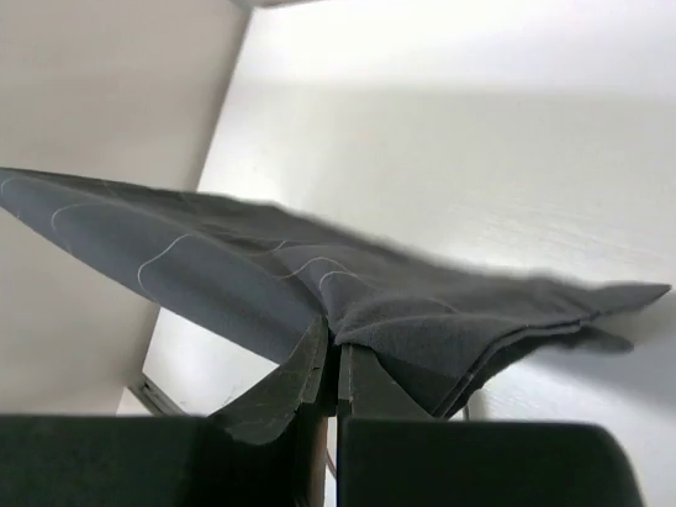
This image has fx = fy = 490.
Operator: If I'm looking through this camera, how far away is point (371, 142)?
[A] 178.0 cm
[B] 63.7 cm
[C] 297.5 cm
[D] 106.5 cm
Robot: B
Operator: Give the depth of point (253, 28) relative to the camera.
[A] 89.1 cm
[B] 138.3 cm
Robot: A
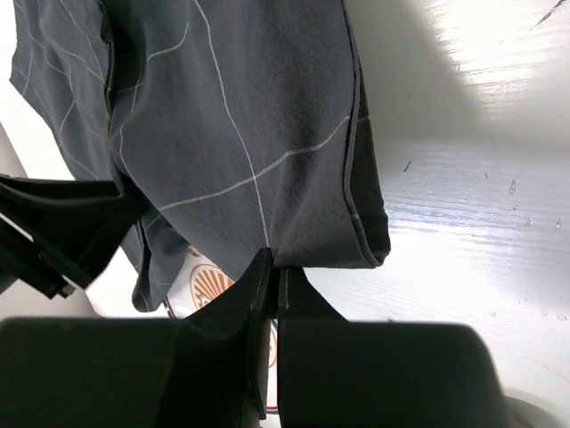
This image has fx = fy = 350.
Operator: If I'm looking through this camera, how far away is point (369, 191)?
[A] 3.2 cm
[B] 8.6 cm
[C] 5.2 cm
[D] 14.2 cm
Robot: D
Operator: Give the depth of point (518, 141) relative to the camera.
[A] 13.9 cm
[B] 6.5 cm
Robot: A
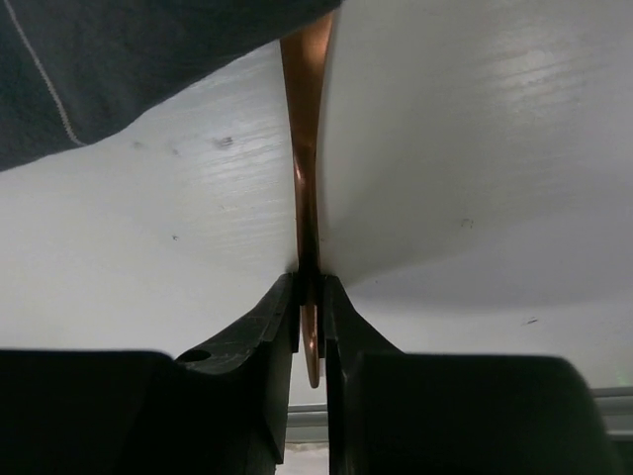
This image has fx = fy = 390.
Operator: If I'm looking through this camera, how far away is point (305, 448)?
[A] 25.6 cm
[B] 45.0 cm
[C] 79.1 cm
[D] 139.0 cm
Robot: A
Operator: Give the depth of point (443, 118) relative to the camera.
[A] 10.0 cm
[B] 19.0 cm
Robot: A
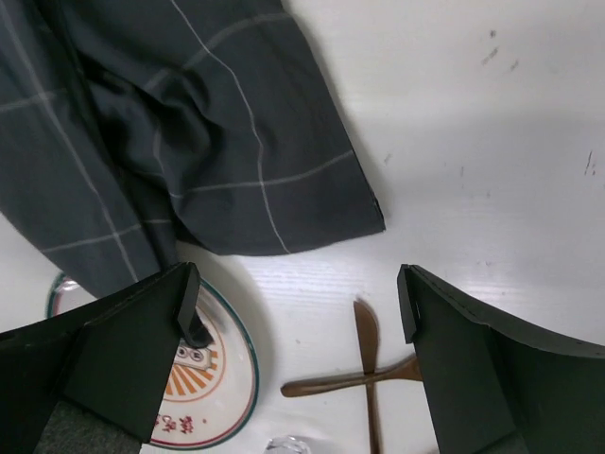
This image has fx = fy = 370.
Operator: If I'm looking through this camera, how far away is point (268, 135)?
[A] 44.6 cm
[B] 22.6 cm
[C] 88.0 cm
Robot: B
Operator: Give the depth of point (235, 327) relative to the camera.
[A] 59.0 cm
[B] 7.4 cm
[C] 14.8 cm
[D] 29.6 cm
Robot: D
